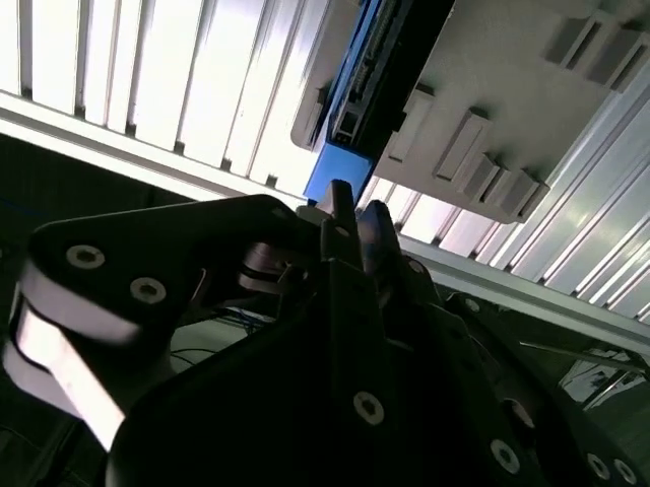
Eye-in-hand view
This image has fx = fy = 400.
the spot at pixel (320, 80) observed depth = 28.9 cm.
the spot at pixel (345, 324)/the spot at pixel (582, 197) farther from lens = The spot at pixel (582, 197).
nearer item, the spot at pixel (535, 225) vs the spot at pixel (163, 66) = The spot at pixel (163, 66).
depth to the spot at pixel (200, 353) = 144.7 cm.
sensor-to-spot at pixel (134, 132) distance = 32.5 cm.
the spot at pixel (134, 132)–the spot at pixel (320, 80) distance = 15.8 cm.
